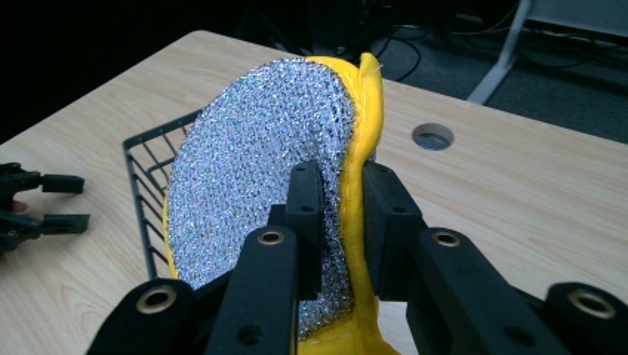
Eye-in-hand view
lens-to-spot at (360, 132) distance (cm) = 9.7
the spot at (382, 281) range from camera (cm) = 7.9
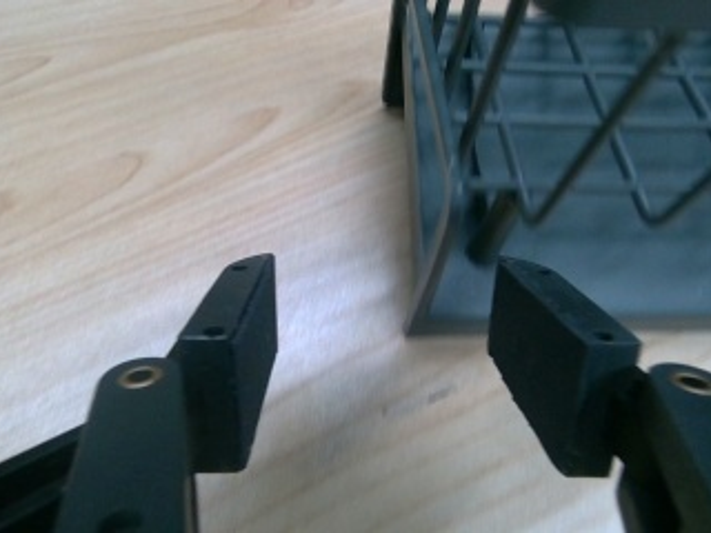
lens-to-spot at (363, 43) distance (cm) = 19.8
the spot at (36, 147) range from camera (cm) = 15.6
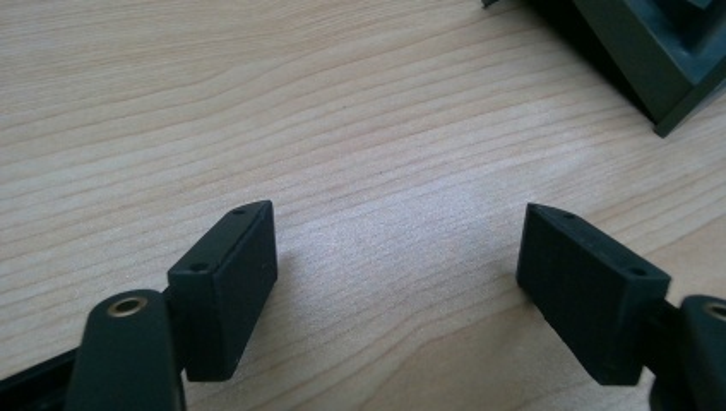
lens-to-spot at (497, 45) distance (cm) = 15.5
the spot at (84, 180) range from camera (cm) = 12.4
